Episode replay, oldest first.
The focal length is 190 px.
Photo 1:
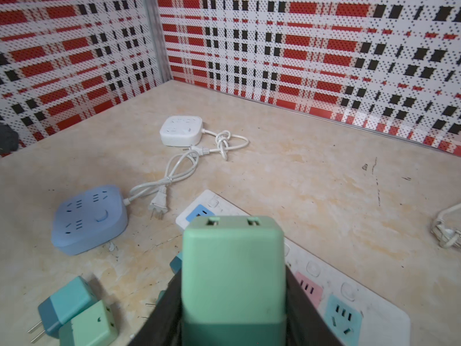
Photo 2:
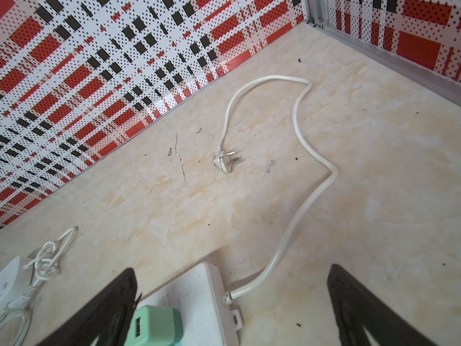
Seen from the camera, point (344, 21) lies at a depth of 41.5 cm.
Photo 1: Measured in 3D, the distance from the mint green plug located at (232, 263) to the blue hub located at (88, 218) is 31.9 cm.
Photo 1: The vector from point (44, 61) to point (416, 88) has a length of 95.0 cm.
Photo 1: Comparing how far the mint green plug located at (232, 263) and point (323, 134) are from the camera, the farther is point (323, 134).
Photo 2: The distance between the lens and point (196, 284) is 20.5 cm.
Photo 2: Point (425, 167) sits 19.3 cm from the camera.
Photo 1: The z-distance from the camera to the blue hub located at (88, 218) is 30.1 cm.
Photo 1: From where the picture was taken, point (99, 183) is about 39.6 cm away.
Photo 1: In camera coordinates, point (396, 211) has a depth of 34.9 cm.
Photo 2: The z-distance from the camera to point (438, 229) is 16.7 cm.
